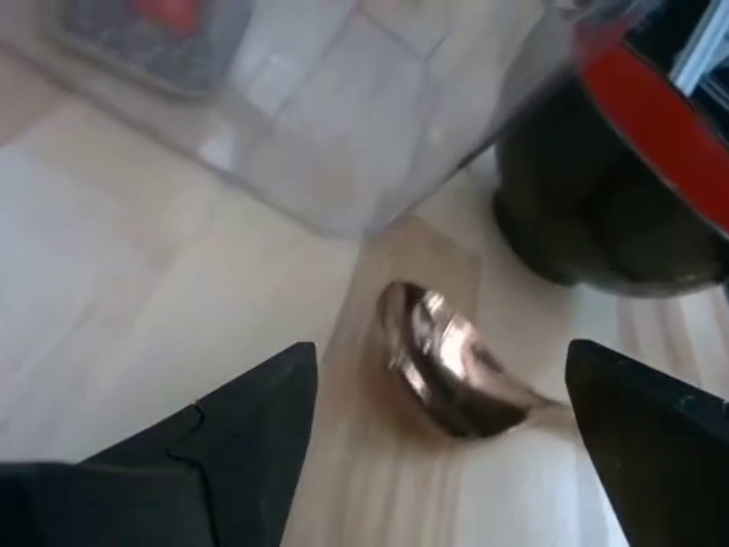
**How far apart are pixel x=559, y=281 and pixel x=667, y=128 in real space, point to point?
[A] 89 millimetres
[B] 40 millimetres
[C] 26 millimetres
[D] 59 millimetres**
A

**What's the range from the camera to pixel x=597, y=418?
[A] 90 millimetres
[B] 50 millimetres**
A

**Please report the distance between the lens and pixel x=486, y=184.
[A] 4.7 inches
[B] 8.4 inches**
B

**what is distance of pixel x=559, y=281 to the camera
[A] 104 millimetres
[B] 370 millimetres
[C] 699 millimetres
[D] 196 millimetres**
D

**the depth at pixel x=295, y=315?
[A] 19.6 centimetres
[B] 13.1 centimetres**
B

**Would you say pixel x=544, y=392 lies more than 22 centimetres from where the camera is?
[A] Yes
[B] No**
B

